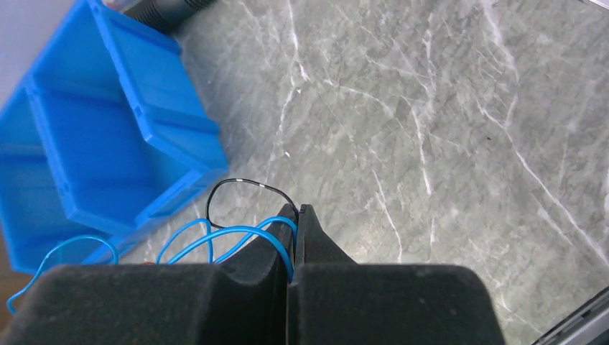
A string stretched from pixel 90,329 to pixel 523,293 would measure 0.314 meters.
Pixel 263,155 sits 0.368 meters from the camera.
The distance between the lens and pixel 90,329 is 0.029 meters.
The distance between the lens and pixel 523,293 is 0.256 meters.
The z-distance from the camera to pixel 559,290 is 0.246 meters.
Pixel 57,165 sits 0.354 meters from the camera.
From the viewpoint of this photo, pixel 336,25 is 0.331 meters away.
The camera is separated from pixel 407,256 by 0.296 meters.
